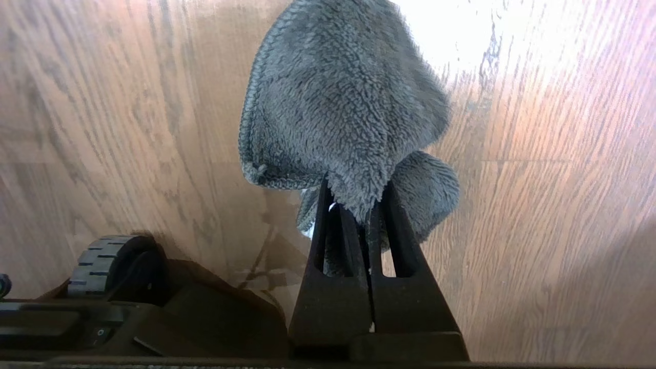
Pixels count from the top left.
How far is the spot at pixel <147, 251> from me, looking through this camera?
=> The spot at pixel <147, 251> appears at a camera distance of 49.7 centimeters.
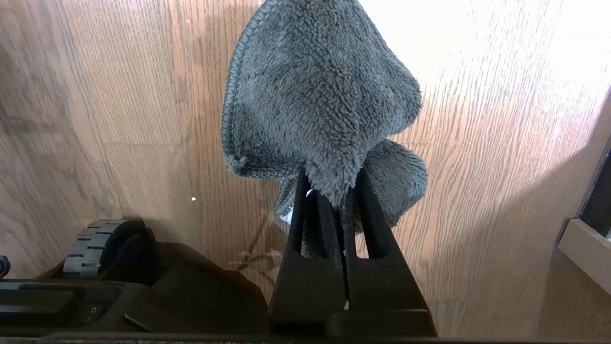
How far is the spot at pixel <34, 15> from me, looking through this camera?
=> The spot at pixel <34, 15> appears at a camera distance of 40.8 centimeters.
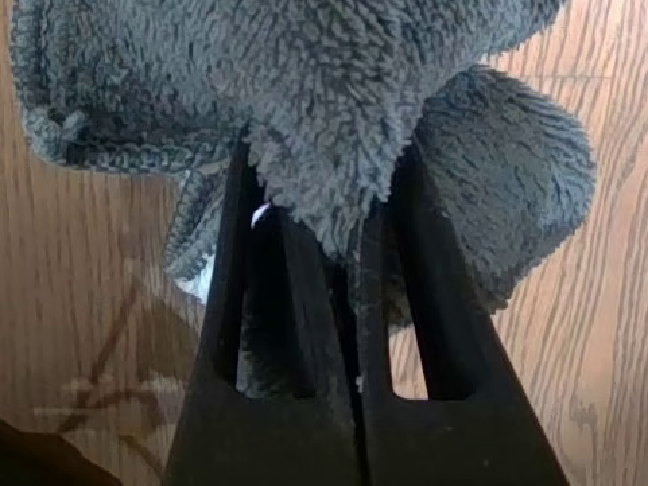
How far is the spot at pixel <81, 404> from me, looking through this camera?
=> The spot at pixel <81, 404> appears at a camera distance of 56.1 centimeters.
